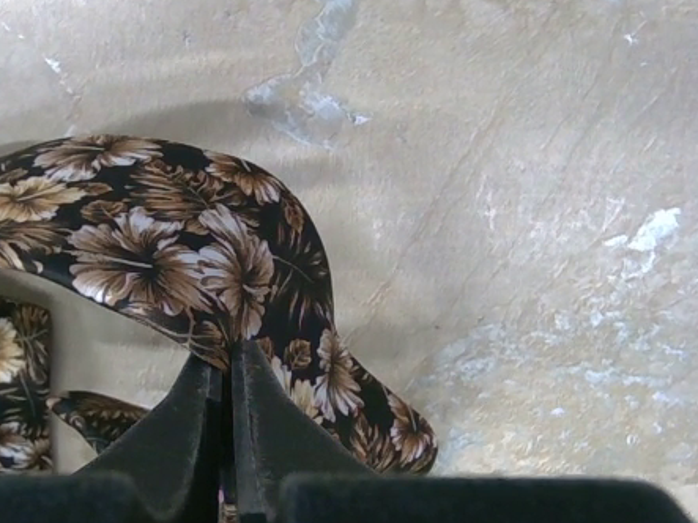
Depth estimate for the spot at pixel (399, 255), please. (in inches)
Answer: 9.0 inches
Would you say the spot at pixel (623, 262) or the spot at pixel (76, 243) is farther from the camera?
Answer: the spot at pixel (623, 262)
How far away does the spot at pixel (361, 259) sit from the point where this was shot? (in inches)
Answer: 9.1 inches
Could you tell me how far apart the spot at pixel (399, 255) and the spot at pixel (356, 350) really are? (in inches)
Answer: 1.5 inches
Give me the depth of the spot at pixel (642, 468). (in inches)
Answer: 10.1 inches
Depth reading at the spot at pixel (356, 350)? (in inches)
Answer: 9.6 inches
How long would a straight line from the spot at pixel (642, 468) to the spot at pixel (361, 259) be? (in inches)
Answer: 4.9 inches
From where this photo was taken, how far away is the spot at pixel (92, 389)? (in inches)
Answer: 10.2 inches
